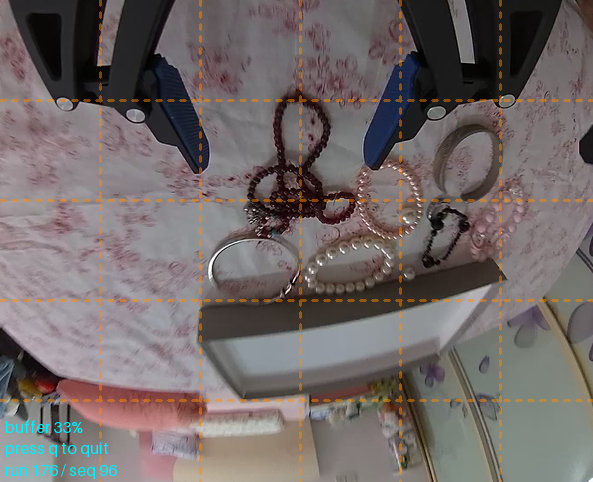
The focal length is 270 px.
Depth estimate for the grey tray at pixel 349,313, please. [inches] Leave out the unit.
8.3
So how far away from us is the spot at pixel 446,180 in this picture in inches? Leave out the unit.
6.8
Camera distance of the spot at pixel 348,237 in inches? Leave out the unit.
7.6
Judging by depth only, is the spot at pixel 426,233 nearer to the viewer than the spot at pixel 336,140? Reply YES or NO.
NO
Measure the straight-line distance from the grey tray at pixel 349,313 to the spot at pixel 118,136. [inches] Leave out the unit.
8.2
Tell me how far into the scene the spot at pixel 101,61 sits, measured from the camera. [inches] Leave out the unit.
3.3
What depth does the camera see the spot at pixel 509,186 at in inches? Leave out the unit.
7.4
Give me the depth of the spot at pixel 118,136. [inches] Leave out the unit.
4.5
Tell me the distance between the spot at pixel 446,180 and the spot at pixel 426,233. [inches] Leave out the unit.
2.0
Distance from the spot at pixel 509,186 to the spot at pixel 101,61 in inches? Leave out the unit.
12.6
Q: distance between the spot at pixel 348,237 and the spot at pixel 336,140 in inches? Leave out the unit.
3.0
